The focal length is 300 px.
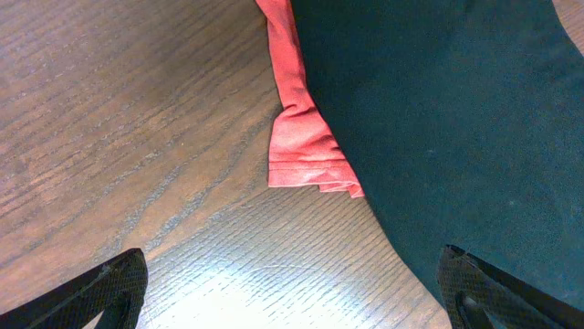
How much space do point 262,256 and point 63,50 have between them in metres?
0.201

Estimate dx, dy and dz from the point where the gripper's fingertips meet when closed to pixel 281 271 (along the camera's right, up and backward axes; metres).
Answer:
(-0.006, -0.047, -0.128)

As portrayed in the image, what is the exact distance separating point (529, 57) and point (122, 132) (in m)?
0.335

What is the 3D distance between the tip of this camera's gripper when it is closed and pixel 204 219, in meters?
0.136

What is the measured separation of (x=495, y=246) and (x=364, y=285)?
4.59 inches

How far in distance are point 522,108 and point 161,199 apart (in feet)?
0.993

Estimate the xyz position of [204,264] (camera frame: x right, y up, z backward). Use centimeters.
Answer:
(-6.2, -7.4, -21.5)

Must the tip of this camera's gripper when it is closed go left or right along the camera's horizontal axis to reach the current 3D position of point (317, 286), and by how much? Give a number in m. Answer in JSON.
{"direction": "right", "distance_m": 0.022}

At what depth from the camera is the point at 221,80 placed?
21.8 cm

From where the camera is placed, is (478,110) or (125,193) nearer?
(125,193)

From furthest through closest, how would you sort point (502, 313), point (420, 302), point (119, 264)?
point (420, 302) > point (119, 264) > point (502, 313)

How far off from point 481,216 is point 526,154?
0.222 ft

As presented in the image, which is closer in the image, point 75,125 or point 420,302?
point 75,125

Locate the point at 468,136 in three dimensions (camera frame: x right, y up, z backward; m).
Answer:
(0.148, 0.022, -0.243)

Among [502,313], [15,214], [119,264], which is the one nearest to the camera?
[502,313]

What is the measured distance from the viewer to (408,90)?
0.769ft

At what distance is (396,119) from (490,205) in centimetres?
11.0

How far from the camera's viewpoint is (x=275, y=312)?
0.222 m

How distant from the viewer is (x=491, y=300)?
67mm

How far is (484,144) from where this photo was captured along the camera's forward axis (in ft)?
0.804

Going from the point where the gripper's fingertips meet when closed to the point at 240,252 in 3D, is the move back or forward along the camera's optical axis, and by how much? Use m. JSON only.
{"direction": "forward", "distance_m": 0.124}

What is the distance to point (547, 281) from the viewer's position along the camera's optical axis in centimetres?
25.1

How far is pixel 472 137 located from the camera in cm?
24.3

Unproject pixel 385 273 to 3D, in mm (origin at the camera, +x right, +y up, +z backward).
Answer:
(77, -88, -236)

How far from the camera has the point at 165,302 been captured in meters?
0.211

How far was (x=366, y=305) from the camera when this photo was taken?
233 millimetres
